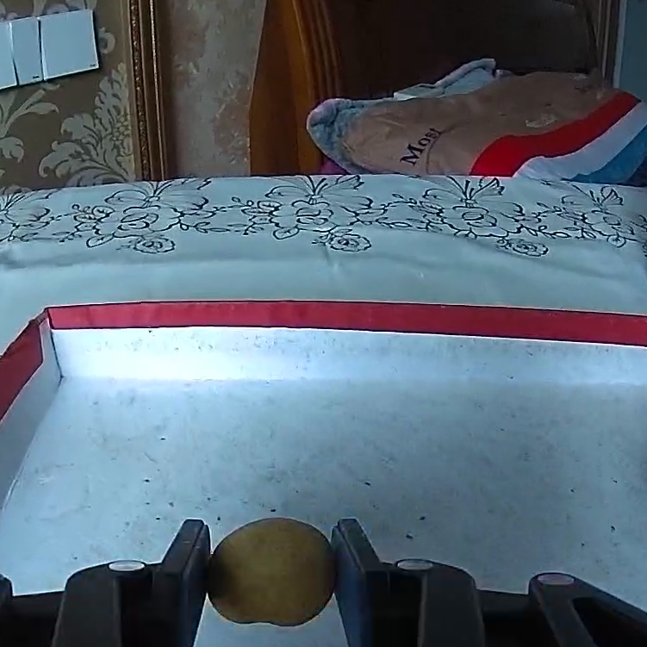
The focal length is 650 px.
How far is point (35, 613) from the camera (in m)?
0.09
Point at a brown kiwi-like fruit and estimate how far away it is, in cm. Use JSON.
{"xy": [273, 571], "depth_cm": 12.7}
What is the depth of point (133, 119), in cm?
89.8
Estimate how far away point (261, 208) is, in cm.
45.1
